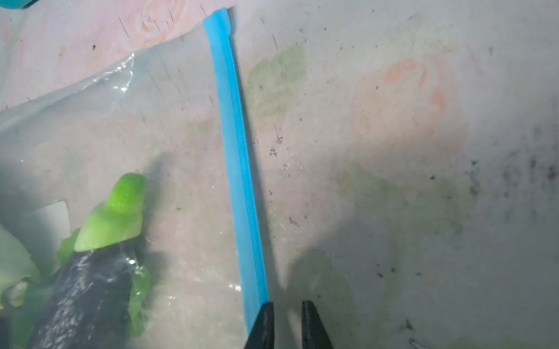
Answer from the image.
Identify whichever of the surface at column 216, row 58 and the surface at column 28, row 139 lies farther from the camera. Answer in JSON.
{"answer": "surface at column 28, row 139"}
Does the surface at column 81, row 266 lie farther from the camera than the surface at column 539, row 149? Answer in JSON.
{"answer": true}
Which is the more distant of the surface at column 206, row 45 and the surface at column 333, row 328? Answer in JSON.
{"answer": "surface at column 206, row 45"}
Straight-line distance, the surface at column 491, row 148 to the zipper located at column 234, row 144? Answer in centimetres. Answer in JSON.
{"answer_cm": 10.6}
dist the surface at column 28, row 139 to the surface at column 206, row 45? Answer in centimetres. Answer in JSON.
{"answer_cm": 15.8}
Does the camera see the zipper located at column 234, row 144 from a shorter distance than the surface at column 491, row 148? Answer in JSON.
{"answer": false}
